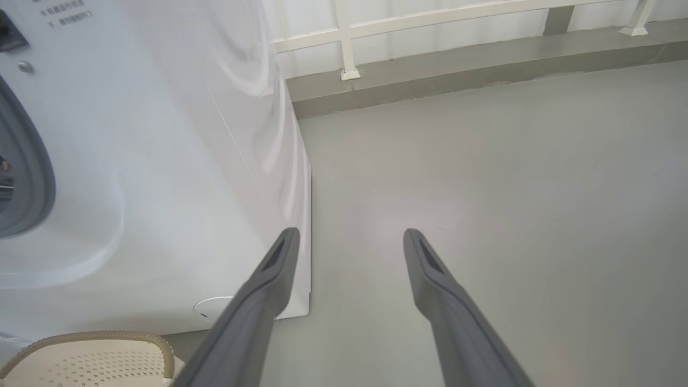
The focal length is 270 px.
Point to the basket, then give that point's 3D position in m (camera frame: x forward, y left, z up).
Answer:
(80, 357), at (0.347, 0.369, -0.235)

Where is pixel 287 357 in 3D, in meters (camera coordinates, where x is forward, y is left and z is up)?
(0.398, 0.083, -0.255)

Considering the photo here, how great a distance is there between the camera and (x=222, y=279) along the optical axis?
32.2 centimetres

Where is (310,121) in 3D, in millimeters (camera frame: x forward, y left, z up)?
(940, 110, 253)

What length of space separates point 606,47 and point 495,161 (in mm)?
681

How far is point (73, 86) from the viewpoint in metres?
0.157

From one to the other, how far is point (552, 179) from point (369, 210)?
418 millimetres

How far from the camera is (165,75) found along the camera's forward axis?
0.533ft

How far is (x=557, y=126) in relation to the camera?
2.296 ft

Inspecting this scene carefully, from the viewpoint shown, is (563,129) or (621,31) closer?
(563,129)

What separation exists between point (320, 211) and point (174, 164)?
426 mm

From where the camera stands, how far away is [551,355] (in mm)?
338

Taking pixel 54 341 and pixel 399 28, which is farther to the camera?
pixel 399 28

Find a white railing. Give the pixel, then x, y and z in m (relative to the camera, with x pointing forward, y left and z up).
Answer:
(430, 21), at (0.824, -0.290, 0.549)

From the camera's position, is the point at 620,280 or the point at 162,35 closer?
the point at 162,35

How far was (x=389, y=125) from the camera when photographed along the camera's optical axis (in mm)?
840

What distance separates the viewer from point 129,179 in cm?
20.9

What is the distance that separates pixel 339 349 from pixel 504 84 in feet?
3.209

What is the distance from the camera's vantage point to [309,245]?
1.709ft
